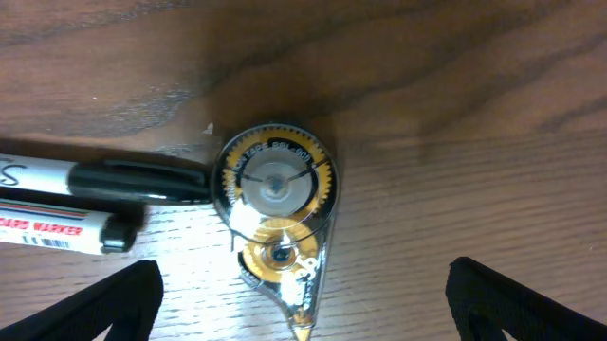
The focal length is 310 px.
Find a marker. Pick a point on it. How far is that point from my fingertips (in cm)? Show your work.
Where the fingertips would meet: pixel (299, 282), depth ~ 9.5 cm
Marker: pixel (112, 180), depth ~ 11.1 cm
Ahead = object depth - fingertip depth = 11.1 - 9.5 = 1.6 cm
Right of the fingertips ~ -6.8 cm
Down from the fingertips ~ -3.1 cm
Distance = sqrt(ahead**2 + right**2 + down**2) = sqrt(1.6**2 + (-6.8)**2 + (-3.1)**2) = 7.6 cm
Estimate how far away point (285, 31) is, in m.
0.109
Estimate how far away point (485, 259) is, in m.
0.138
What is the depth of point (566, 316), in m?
0.059
